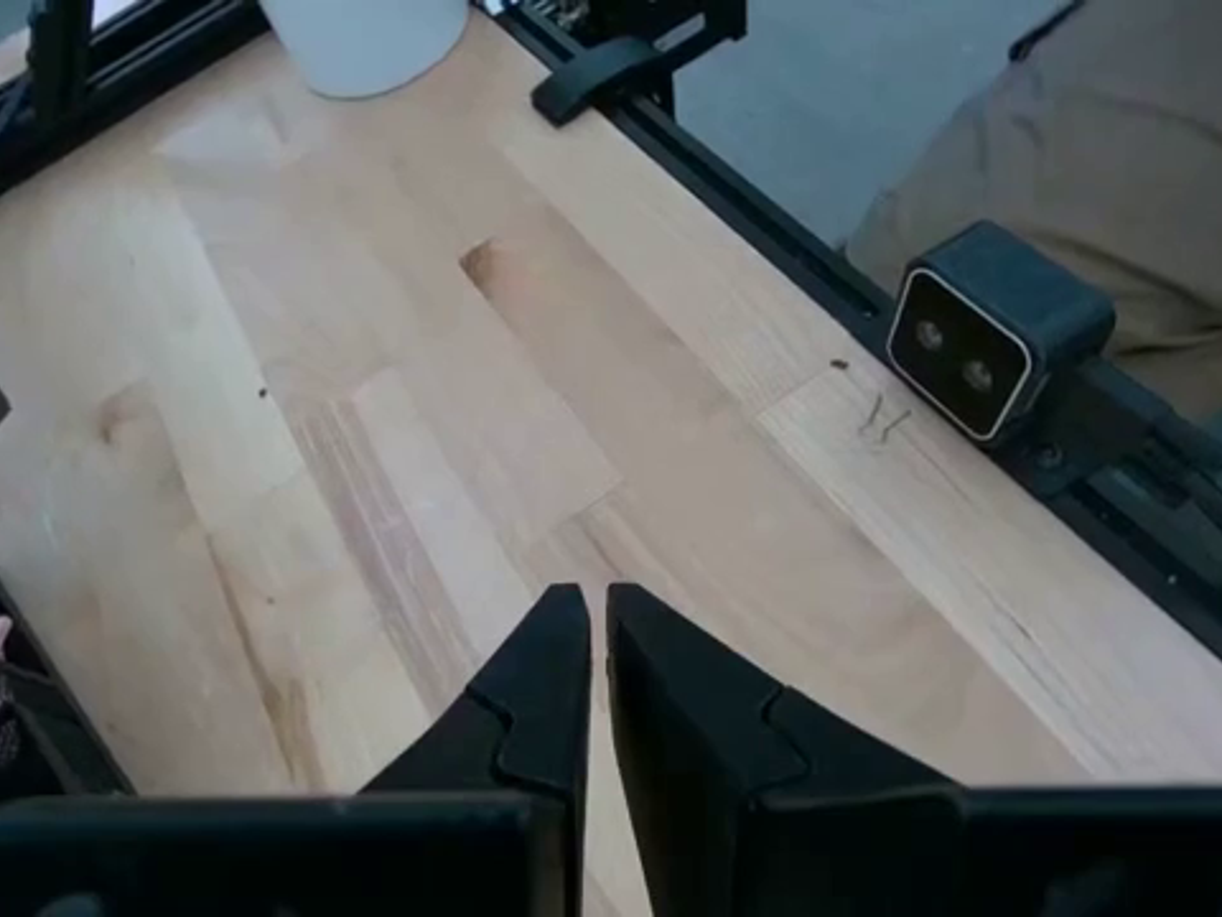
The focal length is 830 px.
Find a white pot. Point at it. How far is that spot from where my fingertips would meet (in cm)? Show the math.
Where the fingertips would meet: at (587, 612), depth ≈ 11.0 cm
White pot: at (360, 42), depth ≈ 39.0 cm
Ahead = object depth - fingertip depth = 39.0 - 11.0 = 28.0 cm
Right of the fingertips ≈ -8.2 cm
Down from the fingertips ≈ -22.2 cm
Total distance = sqrt(ahead^2 + right^2 + down^2) = sqrt(28.0^2 + (-8.2)^2 + (-22.2)^2) = 36.7 cm
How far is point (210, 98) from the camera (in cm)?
45.7
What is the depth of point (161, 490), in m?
0.33
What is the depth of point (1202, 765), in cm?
18.7
